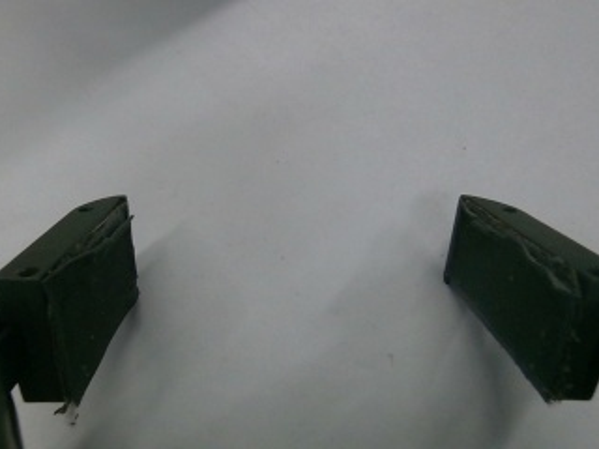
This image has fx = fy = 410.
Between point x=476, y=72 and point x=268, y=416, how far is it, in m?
0.124 m.

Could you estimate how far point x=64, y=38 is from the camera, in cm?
13.9 cm.

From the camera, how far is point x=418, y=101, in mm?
132 mm.

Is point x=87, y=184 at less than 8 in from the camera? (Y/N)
Y.

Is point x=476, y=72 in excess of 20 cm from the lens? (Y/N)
N.

